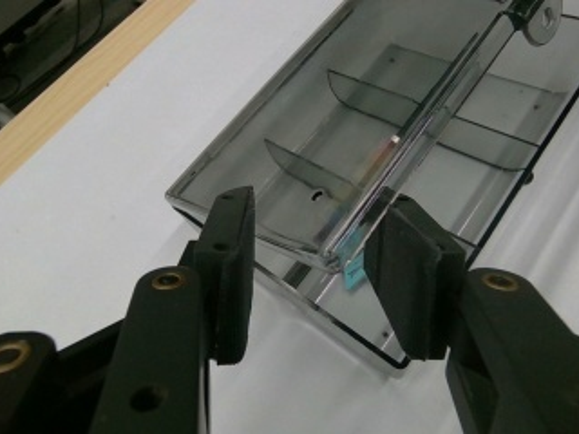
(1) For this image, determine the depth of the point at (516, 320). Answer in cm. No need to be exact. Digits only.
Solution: 6
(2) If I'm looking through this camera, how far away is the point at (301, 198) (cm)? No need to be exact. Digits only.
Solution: 22
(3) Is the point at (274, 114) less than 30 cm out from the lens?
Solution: yes
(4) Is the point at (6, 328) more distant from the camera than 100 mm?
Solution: yes
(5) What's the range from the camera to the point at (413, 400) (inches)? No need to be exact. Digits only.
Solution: 6
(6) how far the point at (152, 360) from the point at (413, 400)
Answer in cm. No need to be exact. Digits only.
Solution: 14
